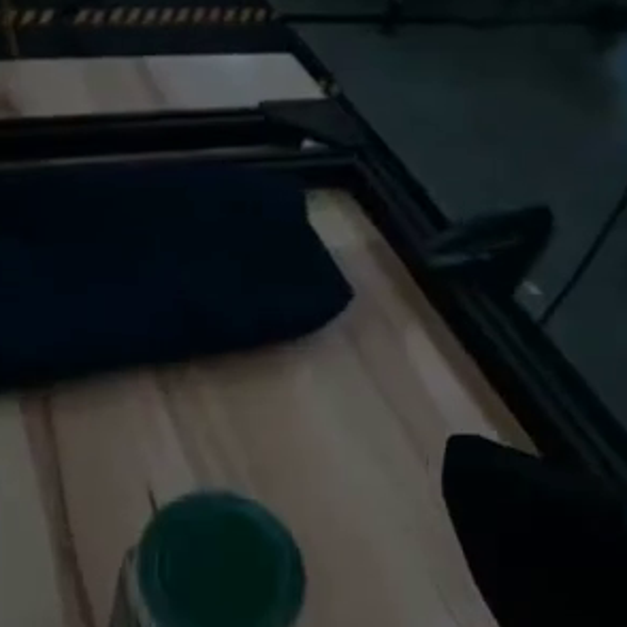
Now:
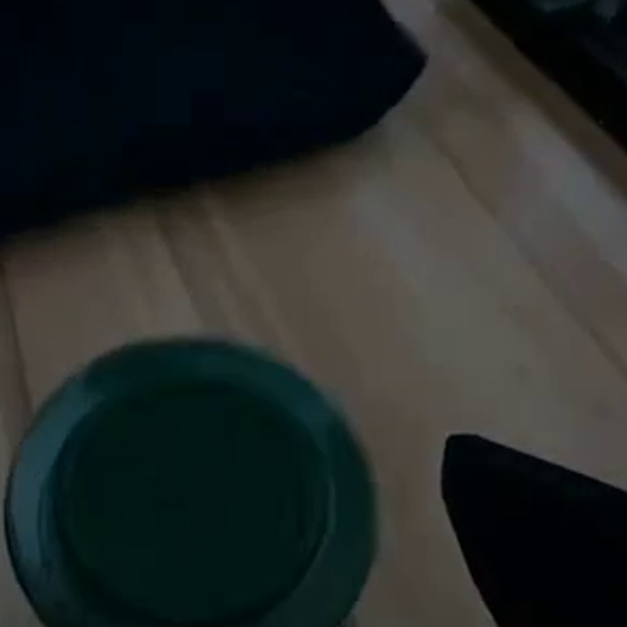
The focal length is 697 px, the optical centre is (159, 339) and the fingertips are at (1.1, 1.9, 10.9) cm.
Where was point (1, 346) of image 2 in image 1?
[46, 463]
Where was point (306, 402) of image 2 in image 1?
[278, 526]
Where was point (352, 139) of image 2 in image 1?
[297, 339]
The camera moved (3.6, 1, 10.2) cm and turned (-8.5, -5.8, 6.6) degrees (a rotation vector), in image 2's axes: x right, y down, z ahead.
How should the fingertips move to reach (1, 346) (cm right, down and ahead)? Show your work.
In image 1: (46, 463)
Lens distortion: small
Without the rotation = (46, 463) rotated by (8.5, 5.8, -6.6) degrees = (127, 366)
Parallax in x = 127 - 1 = 126 px
Pixels from centre = 127 - 159 = -32 px
Depth = (focal length * move right - pixels from centre * move ahead) / parallax = (697 * 3.6 - (-32) * 10.2) / 126 = (2509.2 - (-326.4)) / 126 = 2835.6 / 126 = 22.5 cm
Right of the camera = (x - centre x) * depth / focal length = (1 - 159) * 22.5 / 697 = -5.1 cm
Down from the camera = (y - centre y) * depth / focal length = (346 - 339) * 22.5 / 697 = 0.2 cm
From the fingertips = (right, down, depth) - fingertips = (-5.1, 0.2, 22.5) - (1.1, 1.9, 10.9) = (-6.2, -1.7, 11.6) cm
Is that point where the fingertips would close? no
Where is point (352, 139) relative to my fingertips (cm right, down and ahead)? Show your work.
In image 1: (297, 339)
Lens distortion: small
Without the rotation = (297, 339) rotated by (8.5, 5.8, -6.6) degrees = (367, 213)
Parallax in y = 213 - 139 = 74 px
Pixels from centre = 213 - 339 = -126 px
Depth = (focal length * move down - pixels from centre * move ahead) / parallax = (697 * 1 - (-126) * 10.2) / 74 = (697 - (-1285.2)) / 74 = 1982.2 / 74 = 26.8 cm
Right of the camera = (x - centre x) * depth / focal length = (352 - 159) * 26.8 / 697 = 7.4 cm
Down from the camera = (y - centre y) * depth / focal length = (139 - 339) * 26.8 / 697 = -7.7 cm
From the fingertips = (right, down, depth) - fingertips = (7.4, -7.7, 26.8) - (1.1, 1.9, 10.9) = (6.3, -9.6, 15.9) cm
Is that point where the fingertips would close? no
